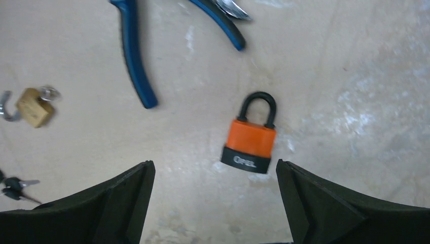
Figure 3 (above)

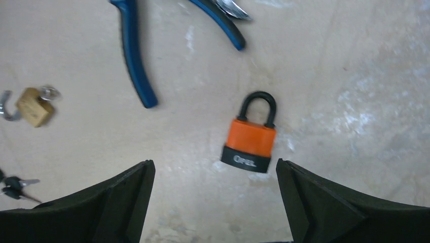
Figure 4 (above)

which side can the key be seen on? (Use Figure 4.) left
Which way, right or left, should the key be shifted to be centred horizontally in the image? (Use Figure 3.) right
